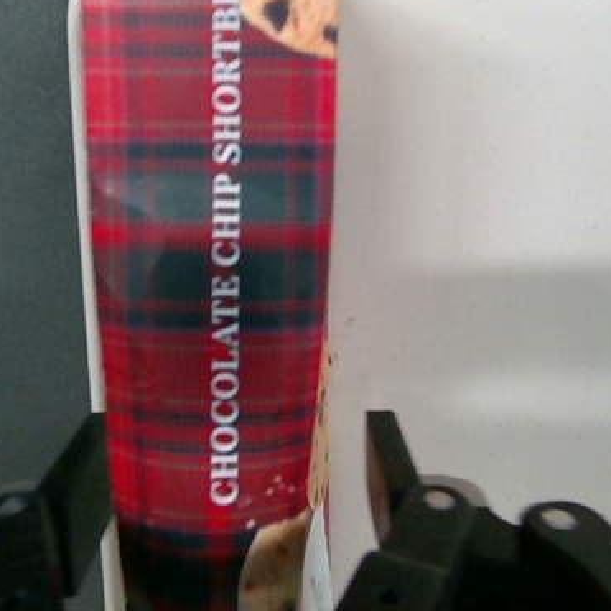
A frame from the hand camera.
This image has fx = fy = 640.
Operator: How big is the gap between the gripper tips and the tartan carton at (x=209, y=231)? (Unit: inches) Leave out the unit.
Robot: 3.1
